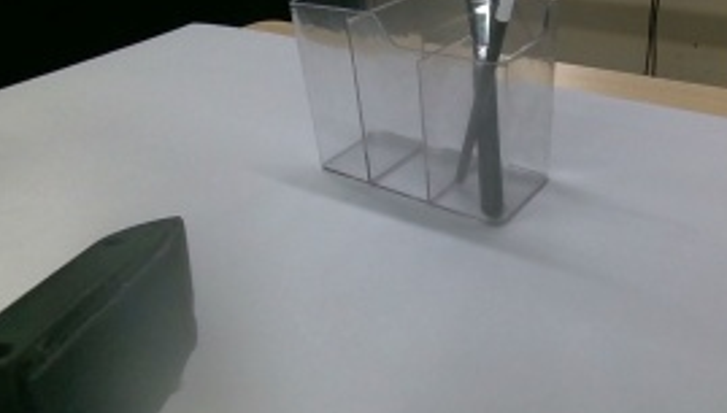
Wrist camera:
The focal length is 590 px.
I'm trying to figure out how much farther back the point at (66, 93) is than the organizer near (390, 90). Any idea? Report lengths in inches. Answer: 9.6 in.
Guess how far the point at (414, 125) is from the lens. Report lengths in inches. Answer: 11.3 in.
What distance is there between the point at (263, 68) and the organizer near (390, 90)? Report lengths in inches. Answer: 10.6 in.
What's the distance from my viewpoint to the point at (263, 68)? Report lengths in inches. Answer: 20.8 in.
